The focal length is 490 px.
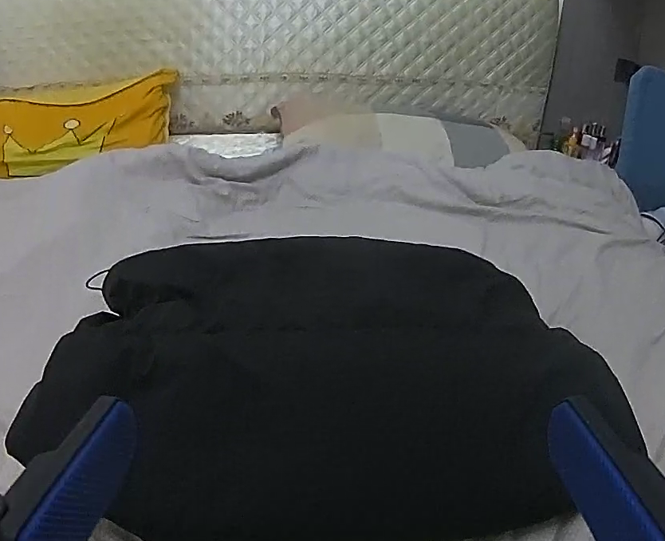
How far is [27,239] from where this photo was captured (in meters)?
0.711

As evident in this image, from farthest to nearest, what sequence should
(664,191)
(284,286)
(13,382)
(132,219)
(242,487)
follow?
1. (664,191)
2. (132,219)
3. (13,382)
4. (284,286)
5. (242,487)

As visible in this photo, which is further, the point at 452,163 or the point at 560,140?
the point at 560,140

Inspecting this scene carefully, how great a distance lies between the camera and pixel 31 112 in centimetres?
108.1

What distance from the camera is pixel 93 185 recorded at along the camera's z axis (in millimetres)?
807

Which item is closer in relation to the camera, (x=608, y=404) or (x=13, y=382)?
(x=608, y=404)

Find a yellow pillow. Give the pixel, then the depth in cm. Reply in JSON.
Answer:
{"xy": [68, 128], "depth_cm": 107.6}

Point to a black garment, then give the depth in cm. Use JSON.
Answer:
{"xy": [331, 388], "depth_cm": 34.6}

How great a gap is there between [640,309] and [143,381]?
2.430ft

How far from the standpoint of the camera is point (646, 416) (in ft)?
1.645

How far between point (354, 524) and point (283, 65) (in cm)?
122.8

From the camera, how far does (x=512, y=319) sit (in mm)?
447

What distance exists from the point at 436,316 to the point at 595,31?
1460 millimetres

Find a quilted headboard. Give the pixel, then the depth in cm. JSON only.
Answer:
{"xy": [267, 37], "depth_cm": 123.8}

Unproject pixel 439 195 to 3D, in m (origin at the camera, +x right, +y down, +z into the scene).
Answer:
(0.208, -0.145, 0.936)

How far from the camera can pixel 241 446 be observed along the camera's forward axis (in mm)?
324

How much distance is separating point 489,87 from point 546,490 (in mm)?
1298

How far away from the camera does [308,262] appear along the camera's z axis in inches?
18.40

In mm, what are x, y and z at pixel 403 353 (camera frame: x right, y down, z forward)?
(54, 64, 370)

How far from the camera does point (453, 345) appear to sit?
0.385m
